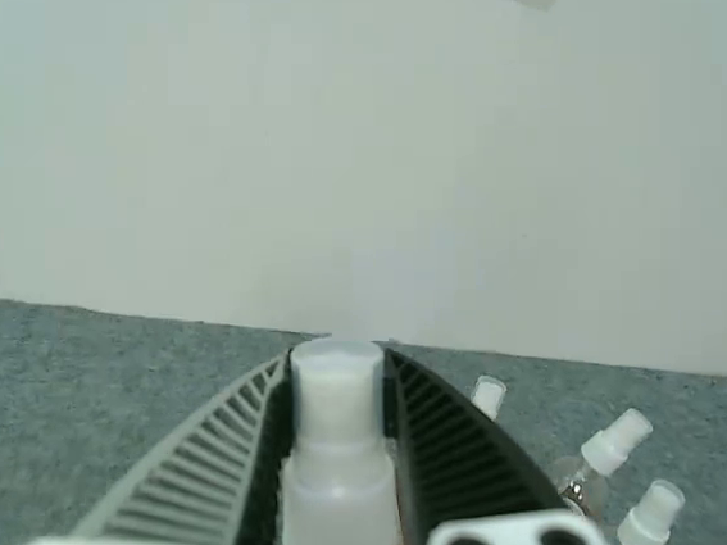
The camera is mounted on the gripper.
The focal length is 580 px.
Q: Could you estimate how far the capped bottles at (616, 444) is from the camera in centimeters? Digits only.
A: 36.6
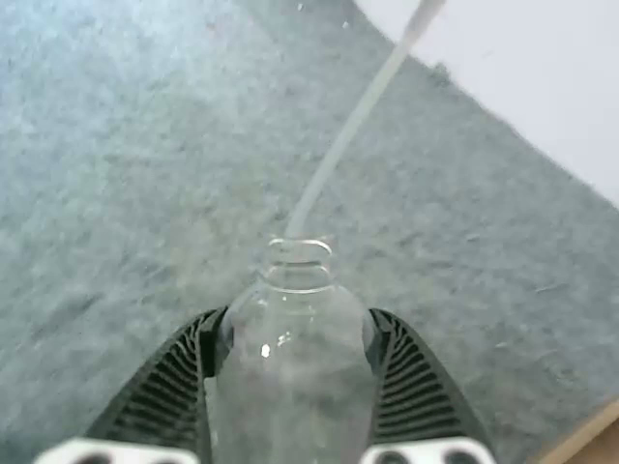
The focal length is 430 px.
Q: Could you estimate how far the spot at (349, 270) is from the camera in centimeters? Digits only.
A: 27.5
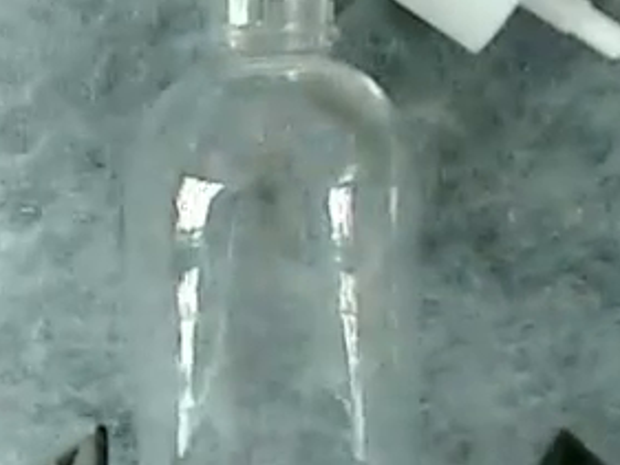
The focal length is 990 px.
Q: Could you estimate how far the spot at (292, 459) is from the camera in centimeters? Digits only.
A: 16.1
